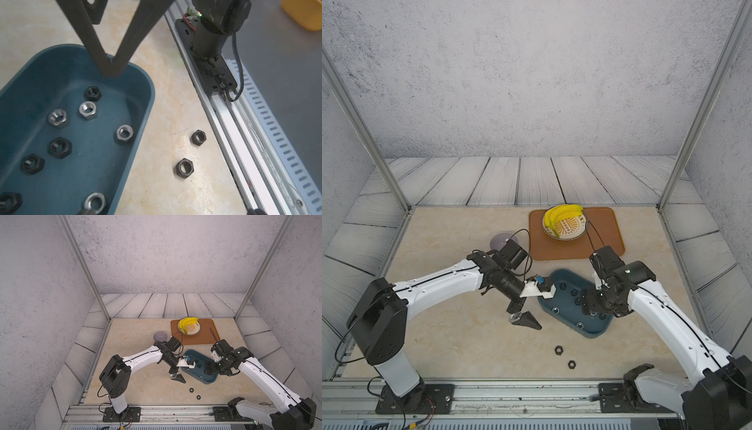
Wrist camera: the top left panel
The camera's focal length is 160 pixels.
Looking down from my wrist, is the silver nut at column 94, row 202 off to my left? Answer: yes
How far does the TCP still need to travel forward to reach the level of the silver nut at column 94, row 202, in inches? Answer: 3.0 in more.
